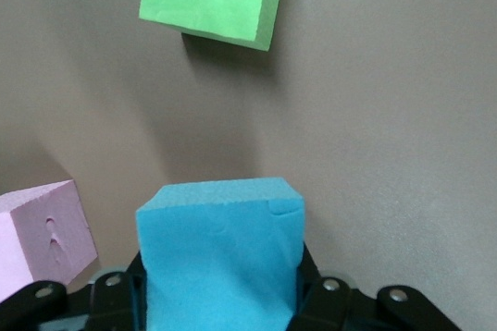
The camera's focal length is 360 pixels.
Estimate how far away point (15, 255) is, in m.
0.21
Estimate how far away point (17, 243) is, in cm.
20.8
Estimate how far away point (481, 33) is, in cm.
21.1
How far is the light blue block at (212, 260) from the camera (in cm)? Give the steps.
Actual size ≈ 5.5 cm
Edges: (142, 260), (300, 260)
Apparent size = 300 − 142 = 158 px
Depth = focal length × actual size ÷ apparent size = 360 × 5.5 ÷ 158 = 12.5 cm
